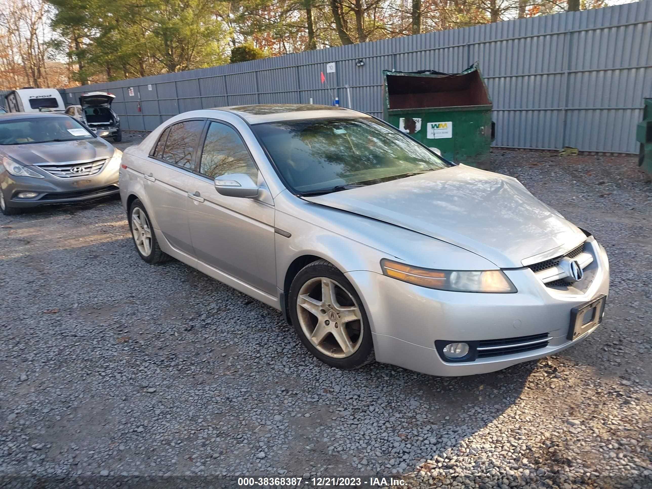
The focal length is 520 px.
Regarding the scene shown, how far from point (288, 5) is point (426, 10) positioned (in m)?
5.89

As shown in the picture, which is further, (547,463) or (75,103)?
(75,103)

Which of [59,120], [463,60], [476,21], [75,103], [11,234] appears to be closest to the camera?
[11,234]

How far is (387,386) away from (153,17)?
32.6m

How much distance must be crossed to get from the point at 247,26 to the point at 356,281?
2431 centimetres

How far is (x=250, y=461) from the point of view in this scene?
102 inches

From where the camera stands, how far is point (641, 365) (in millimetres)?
3189

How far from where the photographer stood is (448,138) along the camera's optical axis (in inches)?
355

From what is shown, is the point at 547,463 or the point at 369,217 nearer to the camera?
the point at 547,463

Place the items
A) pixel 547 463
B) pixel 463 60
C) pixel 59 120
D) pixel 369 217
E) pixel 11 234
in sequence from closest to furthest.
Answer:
pixel 547 463 → pixel 369 217 → pixel 11 234 → pixel 59 120 → pixel 463 60

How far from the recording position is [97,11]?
31.2 meters

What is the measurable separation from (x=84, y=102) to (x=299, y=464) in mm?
20376

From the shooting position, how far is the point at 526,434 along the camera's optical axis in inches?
104

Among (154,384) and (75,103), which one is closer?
(154,384)

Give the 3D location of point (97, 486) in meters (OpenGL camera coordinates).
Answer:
(-1.09, -1.15, -2.47)

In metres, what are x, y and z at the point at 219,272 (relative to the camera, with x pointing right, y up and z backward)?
(-0.87, -0.23, -4.23)

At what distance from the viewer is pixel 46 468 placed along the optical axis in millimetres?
2607

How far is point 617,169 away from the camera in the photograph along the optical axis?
9.09 m

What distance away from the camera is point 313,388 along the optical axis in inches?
126

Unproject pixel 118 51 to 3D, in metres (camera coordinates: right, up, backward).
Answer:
(-12.91, 12.00, -32.25)

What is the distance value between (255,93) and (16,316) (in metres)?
15.2

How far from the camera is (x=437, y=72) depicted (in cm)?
965

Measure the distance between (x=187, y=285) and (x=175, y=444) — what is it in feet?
8.01
